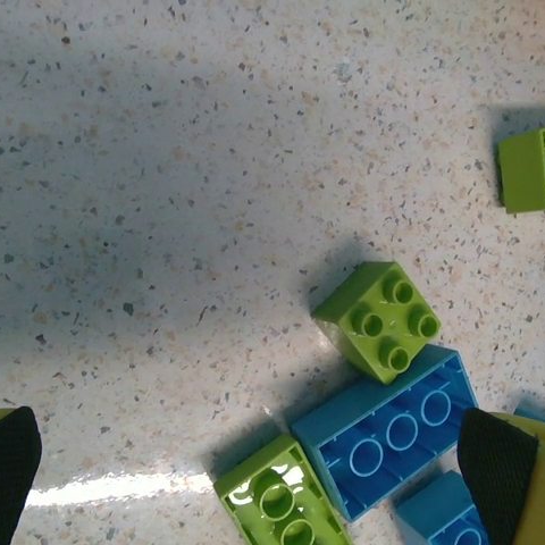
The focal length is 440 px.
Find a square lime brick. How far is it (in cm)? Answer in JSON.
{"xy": [378, 320], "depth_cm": 14.7}
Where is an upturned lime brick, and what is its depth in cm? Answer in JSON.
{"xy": [288, 504], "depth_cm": 15.1}
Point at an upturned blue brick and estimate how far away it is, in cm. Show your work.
Location: (390, 432)
Opposite edges: (318, 476), (467, 377)
Size in pixels = √((467 − 318)² + (476 − 377)²) = 179 px
True size ≈ 6.5 cm
Depth = focal length × true size ÷ size in pixels = 440 × 6.5 ÷ 179 = 16.0 cm
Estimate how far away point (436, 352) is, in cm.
16.2
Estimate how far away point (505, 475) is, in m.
0.078
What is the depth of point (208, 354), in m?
0.153
